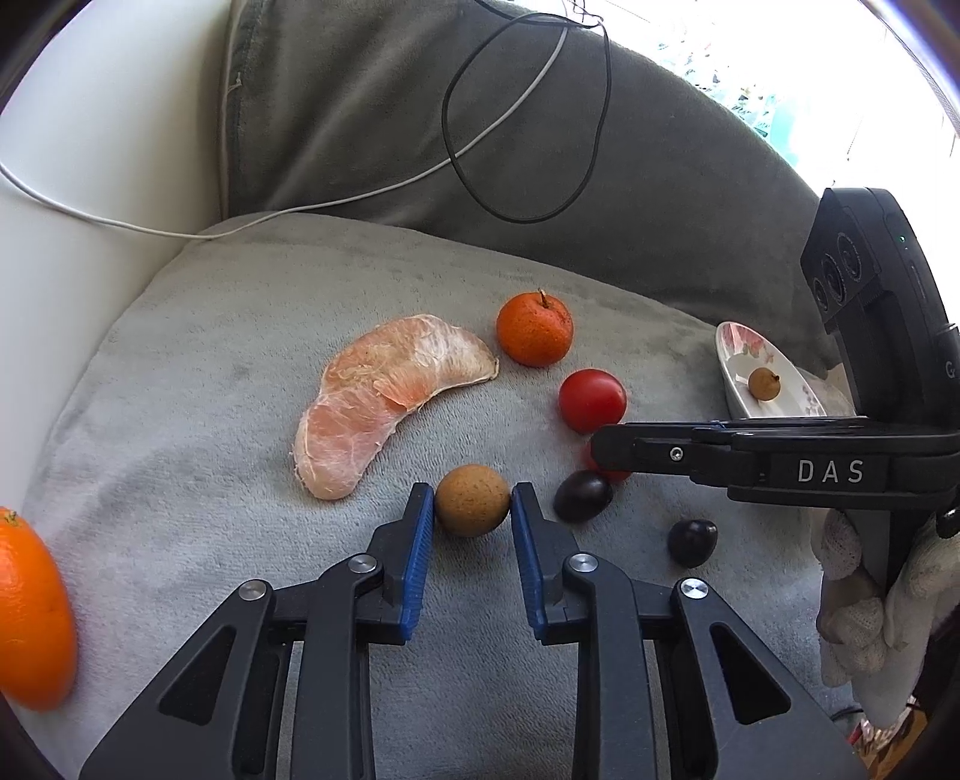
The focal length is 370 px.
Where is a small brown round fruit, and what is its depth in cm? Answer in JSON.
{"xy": [473, 500], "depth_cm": 11.6}
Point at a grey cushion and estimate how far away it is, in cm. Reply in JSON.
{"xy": [180, 480], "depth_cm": 10.5}
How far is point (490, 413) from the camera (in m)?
0.166
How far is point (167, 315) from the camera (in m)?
0.145
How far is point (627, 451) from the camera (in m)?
0.135
